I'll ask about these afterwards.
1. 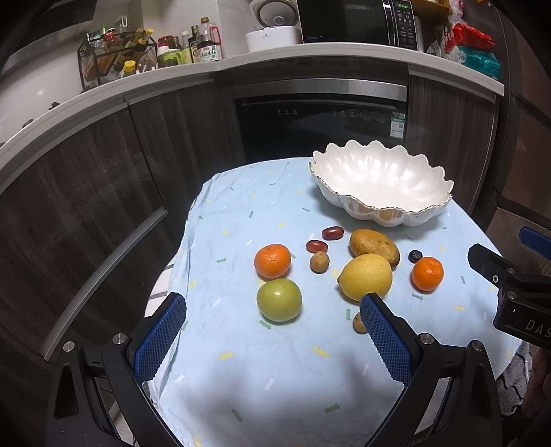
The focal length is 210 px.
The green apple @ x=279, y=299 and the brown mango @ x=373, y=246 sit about 14.3 cm from each other.
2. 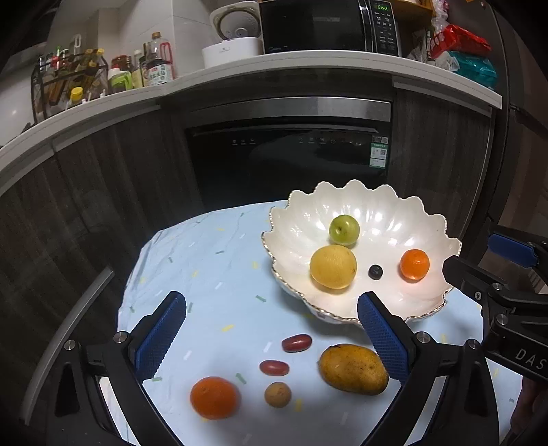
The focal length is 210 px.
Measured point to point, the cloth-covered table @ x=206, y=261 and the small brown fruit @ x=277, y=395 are 23.6 cm apart.
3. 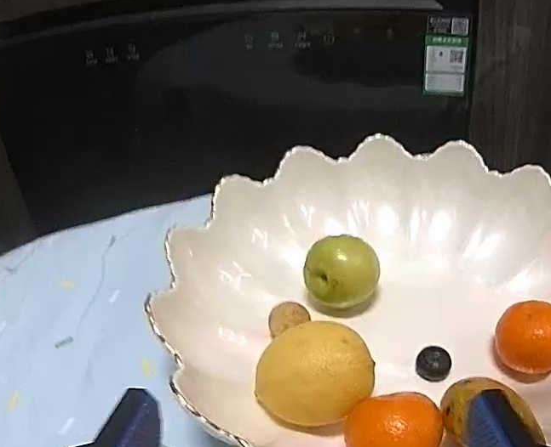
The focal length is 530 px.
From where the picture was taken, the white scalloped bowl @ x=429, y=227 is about 37.5 cm away.
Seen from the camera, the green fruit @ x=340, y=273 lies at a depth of 31.3 cm.
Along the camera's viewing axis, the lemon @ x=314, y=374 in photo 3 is 23.9 cm out.
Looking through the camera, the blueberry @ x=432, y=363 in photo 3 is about 28.0 cm away.
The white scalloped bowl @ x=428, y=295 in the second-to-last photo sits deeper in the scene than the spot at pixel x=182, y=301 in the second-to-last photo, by 10.4 cm.
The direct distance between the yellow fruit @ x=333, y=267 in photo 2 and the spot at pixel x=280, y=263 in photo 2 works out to 6.4 cm.
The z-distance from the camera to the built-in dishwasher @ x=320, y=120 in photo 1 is 62.1 cm.
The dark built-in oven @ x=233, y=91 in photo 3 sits 55.9 cm from the camera.
